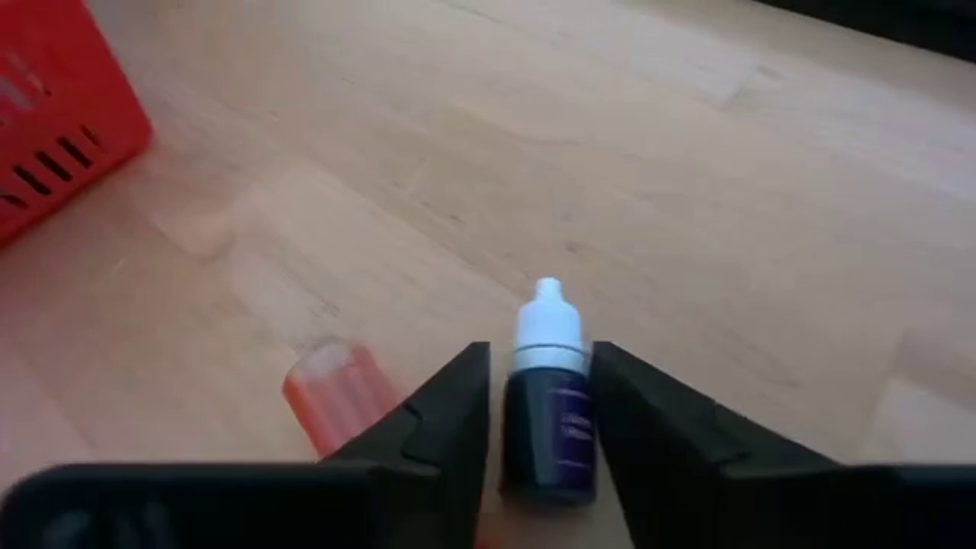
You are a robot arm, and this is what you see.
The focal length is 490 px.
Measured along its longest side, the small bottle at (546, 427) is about 2 in.
